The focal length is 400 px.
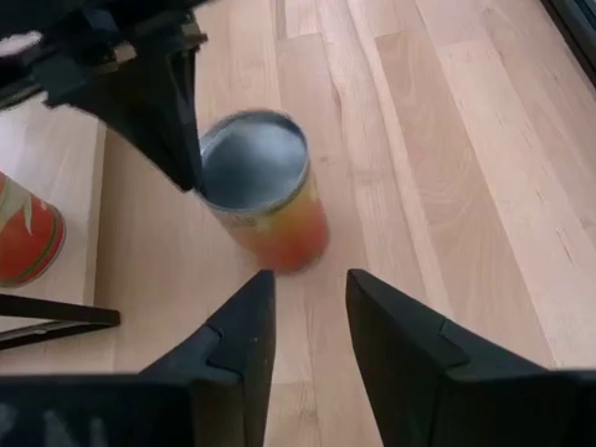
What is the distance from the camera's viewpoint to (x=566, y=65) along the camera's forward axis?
329 millimetres

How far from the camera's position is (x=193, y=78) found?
8.32 inches

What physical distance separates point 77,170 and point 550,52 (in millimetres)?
394

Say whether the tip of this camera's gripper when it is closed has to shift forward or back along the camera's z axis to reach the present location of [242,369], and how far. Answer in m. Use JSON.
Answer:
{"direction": "back", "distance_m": 0.052}

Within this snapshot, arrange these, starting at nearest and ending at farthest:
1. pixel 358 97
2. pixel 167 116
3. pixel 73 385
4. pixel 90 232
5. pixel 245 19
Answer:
pixel 73 385 < pixel 167 116 < pixel 90 232 < pixel 358 97 < pixel 245 19

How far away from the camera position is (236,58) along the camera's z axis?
39.6 centimetres

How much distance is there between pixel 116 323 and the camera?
28.4 cm

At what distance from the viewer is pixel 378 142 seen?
0.325 m

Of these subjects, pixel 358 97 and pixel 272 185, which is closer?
pixel 272 185

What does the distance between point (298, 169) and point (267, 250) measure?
6.0 centimetres

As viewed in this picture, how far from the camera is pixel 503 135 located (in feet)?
1.016

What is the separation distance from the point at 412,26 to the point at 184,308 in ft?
1.055

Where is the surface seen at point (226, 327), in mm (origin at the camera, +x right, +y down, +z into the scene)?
(-13, 18, 70)

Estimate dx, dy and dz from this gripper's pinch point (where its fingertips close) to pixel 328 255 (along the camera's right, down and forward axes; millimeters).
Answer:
(16, 5, 180)

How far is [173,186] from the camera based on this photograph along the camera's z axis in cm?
33.7

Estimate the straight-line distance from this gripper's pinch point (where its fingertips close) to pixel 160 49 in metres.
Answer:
0.126

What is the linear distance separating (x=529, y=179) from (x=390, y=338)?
0.264m

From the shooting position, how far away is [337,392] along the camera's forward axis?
24.8 centimetres

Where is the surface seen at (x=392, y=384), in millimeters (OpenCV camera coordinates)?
(18, 31, 77)

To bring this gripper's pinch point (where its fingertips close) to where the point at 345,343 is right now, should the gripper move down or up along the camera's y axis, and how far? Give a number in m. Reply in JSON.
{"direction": "down", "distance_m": 0.059}

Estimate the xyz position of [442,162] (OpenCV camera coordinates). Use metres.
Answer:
(0.109, -0.046, 0.308)

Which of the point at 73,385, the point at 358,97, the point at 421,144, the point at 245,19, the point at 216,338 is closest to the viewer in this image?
the point at 73,385

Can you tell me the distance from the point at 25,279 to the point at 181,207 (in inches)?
4.80

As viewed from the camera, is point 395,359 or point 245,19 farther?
point 245,19

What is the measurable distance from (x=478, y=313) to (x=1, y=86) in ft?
0.946

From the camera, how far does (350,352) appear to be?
0.258m

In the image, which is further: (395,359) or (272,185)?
(272,185)
